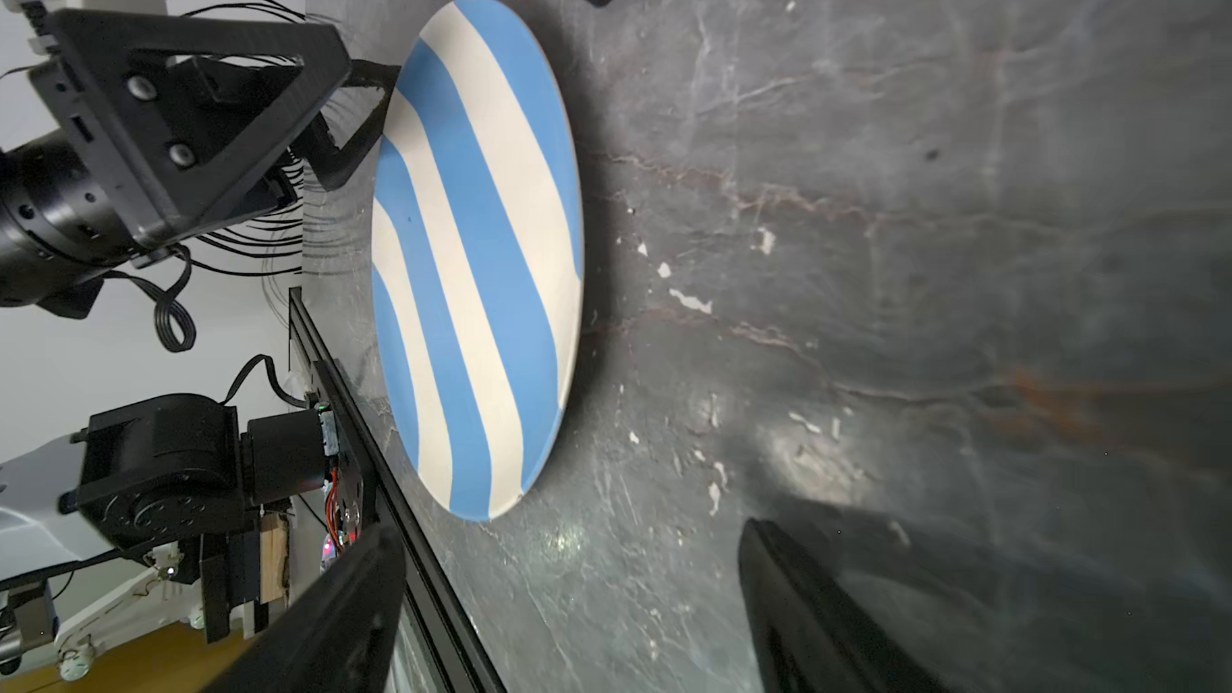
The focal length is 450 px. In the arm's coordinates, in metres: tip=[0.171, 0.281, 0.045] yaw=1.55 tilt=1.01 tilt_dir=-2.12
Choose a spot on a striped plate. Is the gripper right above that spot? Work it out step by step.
Striped plate: pixel (478, 241)
Where the gripper would land: (676, 493)
Offset right in the image ≈ -0.092 m
Offset up in the image ≈ 0.065 m
Image right, in the arm's axes = (cos(yaw), sin(yaw)) = (cos(1.55), sin(1.55)) = (0.021, 1.000)
Image up, in the arm's axes = (-sin(yaw), cos(yaw)) = (-1.000, 0.021)
Move = offset right × image right + offset up × image up = -0.092 × (0.021, 1.000) + 0.065 × (-1.000, 0.021) = (-0.067, -0.091) m
Goal = tip + move = (0.171, 0.281) + (-0.067, -0.091) = (0.104, 0.190) m
Distance to move = √((-0.067)² + (-0.091)²) = 0.113 m
Lined up (within 0.02 m)? 0.113 ≥ 0.02, so no
